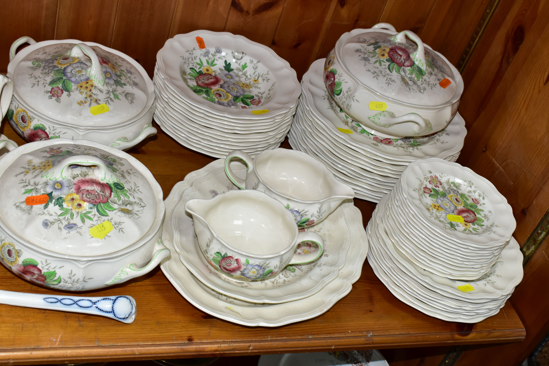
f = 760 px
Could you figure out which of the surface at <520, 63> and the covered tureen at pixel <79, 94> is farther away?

The surface at <520, 63>.

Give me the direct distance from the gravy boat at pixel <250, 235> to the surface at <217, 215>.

0.2 ft.

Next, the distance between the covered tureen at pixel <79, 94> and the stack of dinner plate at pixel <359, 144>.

1.4 ft.

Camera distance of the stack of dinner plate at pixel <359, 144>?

4.0 ft.

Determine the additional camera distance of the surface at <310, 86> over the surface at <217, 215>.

0.7 ft.

